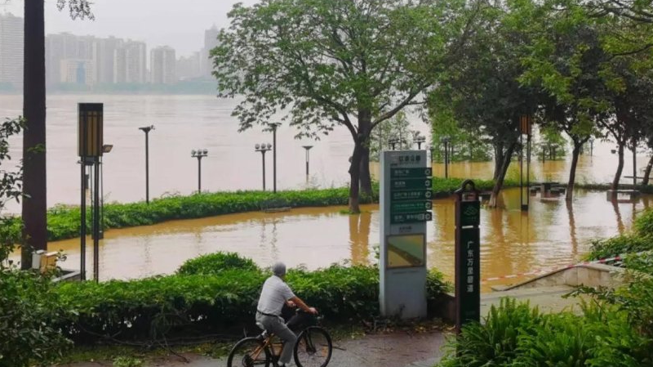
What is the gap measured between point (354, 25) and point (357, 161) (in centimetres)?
472

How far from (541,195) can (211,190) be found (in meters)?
13.6

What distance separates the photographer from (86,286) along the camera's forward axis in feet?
34.0

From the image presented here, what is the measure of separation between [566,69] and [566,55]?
2.33 ft

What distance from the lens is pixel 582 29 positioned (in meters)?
26.6

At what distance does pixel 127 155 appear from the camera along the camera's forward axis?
70.5 metres

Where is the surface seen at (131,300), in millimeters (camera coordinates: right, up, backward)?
(-2222, -1327, -9690)

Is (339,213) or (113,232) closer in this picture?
(113,232)

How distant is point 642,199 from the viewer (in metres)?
31.1

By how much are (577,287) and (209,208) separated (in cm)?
2082

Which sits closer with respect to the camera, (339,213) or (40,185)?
(40,185)

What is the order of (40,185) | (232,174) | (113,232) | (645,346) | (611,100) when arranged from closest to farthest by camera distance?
(645,346)
(40,185)
(113,232)
(611,100)
(232,174)

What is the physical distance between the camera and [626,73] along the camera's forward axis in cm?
2671

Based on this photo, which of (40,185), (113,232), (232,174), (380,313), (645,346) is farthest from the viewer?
(232,174)

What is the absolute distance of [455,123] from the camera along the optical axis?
31321 millimetres

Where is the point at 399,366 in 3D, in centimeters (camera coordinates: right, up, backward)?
(78, -195, -905)

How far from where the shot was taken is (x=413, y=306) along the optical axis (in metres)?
10.9

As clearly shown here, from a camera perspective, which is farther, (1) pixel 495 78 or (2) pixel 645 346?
(1) pixel 495 78

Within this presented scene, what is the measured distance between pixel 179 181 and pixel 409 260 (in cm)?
3512

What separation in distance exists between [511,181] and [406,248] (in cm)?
2551

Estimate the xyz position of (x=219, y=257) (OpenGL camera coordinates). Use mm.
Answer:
(-1613, -1117, -12802)

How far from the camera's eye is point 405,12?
87.8 ft

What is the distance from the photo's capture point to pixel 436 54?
26788 mm
